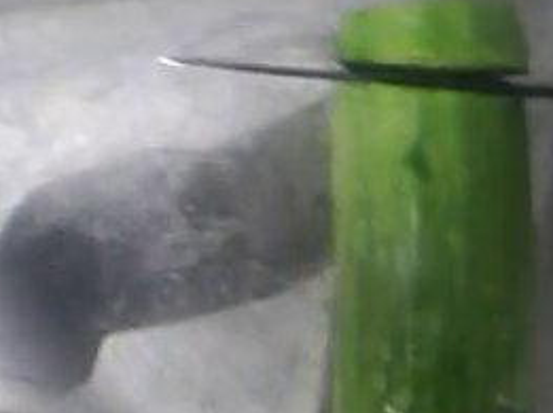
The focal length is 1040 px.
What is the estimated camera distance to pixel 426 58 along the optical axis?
125 millimetres

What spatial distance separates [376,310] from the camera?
0.408 ft

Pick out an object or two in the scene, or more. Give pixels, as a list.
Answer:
- cucumber (422, 390)
- knife (507, 85)

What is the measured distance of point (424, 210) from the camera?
123 mm

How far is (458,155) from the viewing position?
4.84 inches
